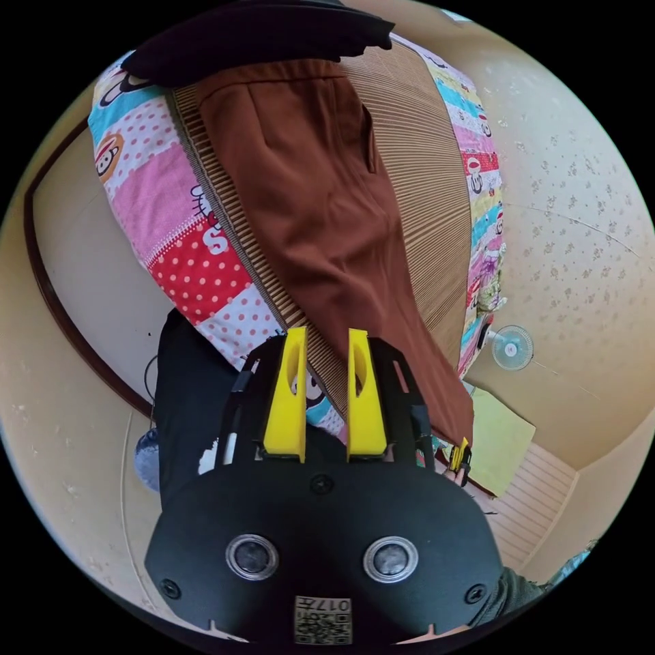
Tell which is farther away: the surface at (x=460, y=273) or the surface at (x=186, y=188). the surface at (x=460, y=273)
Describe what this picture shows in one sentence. A fisheye view shows a black gripper with yellow jaws in front of a bed, where a pair of brown trousers lies on a striped mat over a colourful patchwork-patterned sheet.
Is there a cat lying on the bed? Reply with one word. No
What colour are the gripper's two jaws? The gripper's two jaws are yellow.
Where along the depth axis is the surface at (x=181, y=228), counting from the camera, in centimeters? 16.2 centimeters
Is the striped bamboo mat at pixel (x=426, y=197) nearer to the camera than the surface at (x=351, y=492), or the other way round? the surface at (x=351, y=492)
